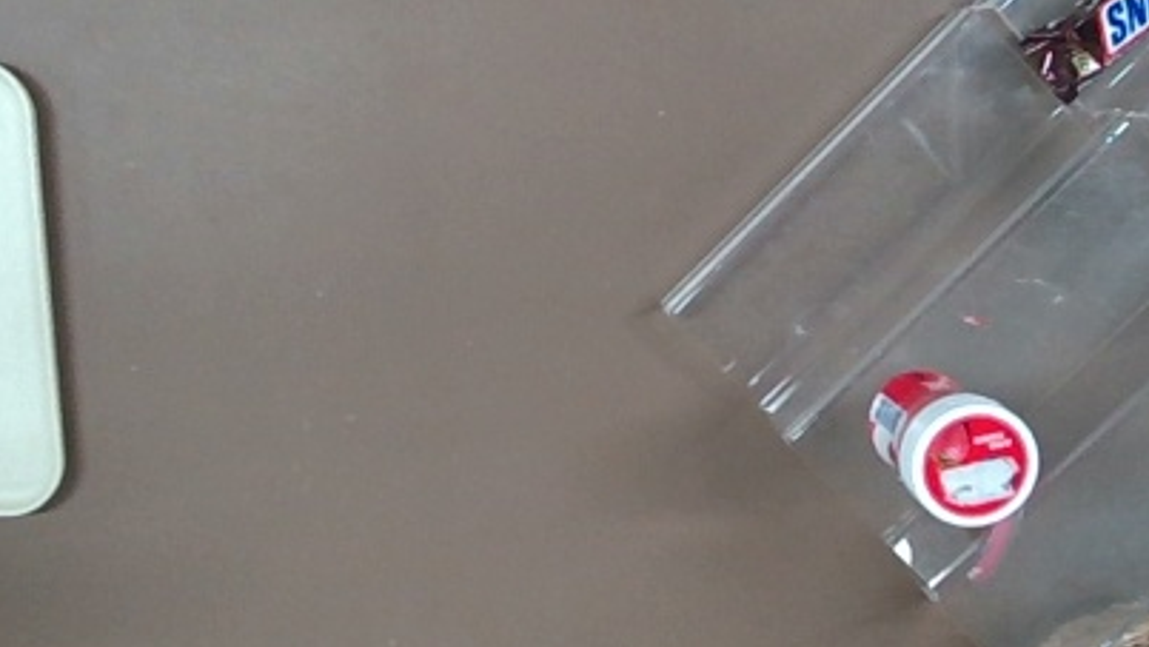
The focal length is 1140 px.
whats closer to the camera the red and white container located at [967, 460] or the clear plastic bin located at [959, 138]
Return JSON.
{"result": "red and white container"}
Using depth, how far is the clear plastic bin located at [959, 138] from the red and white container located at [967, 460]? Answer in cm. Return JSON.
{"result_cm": 24}
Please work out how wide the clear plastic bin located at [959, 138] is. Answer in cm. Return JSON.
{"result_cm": 10}
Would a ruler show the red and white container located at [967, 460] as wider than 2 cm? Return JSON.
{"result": true}
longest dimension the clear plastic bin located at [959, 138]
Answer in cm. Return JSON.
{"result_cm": 22}
